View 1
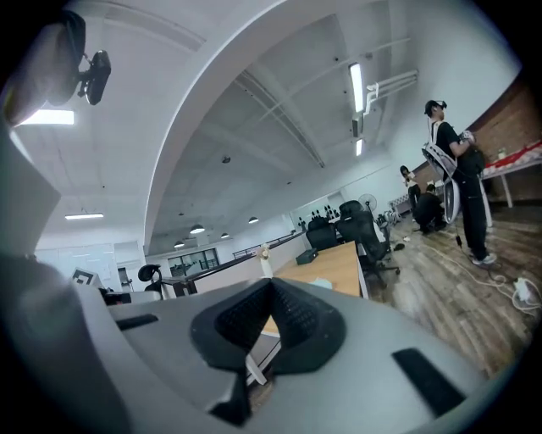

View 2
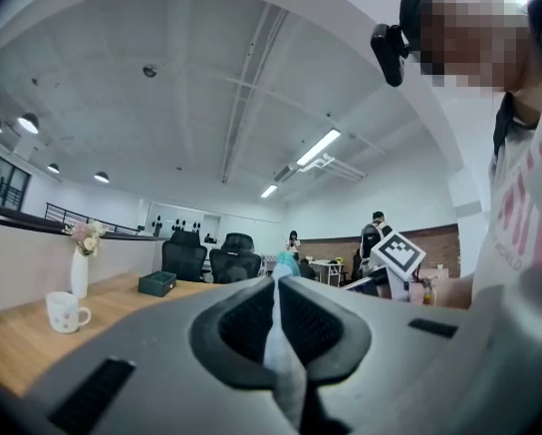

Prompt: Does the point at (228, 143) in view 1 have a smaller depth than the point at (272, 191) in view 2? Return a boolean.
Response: True

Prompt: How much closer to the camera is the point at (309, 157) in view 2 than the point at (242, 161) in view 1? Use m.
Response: 0.85

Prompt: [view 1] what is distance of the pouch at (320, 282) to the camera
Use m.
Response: 0.55

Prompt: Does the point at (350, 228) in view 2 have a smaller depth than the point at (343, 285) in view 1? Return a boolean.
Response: False

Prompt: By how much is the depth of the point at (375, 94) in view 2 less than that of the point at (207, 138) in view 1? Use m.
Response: 0.86

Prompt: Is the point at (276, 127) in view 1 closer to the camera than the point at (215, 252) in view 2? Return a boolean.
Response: False

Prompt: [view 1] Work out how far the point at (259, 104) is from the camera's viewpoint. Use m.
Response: 2.09

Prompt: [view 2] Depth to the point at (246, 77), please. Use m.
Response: 1.74

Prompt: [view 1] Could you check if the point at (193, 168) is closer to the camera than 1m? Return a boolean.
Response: False

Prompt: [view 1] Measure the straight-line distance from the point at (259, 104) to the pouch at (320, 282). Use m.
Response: 2.99

